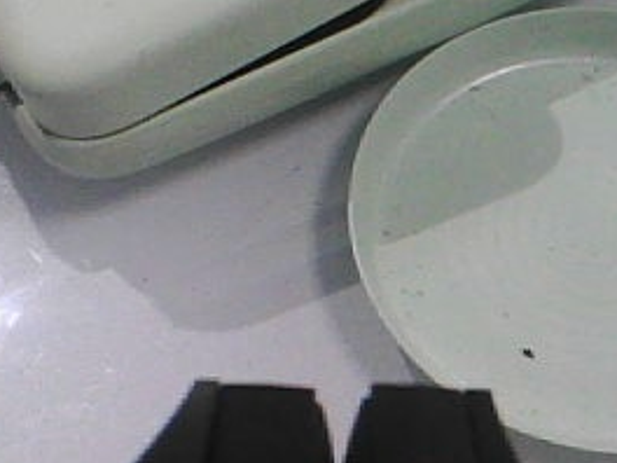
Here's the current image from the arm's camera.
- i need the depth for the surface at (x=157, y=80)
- 377 millimetres
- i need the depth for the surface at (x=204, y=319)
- 426 millimetres
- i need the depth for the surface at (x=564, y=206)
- 436 millimetres
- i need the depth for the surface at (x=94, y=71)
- 366 millimetres
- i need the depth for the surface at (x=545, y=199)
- 438 millimetres
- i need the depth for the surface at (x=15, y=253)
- 443 millimetres
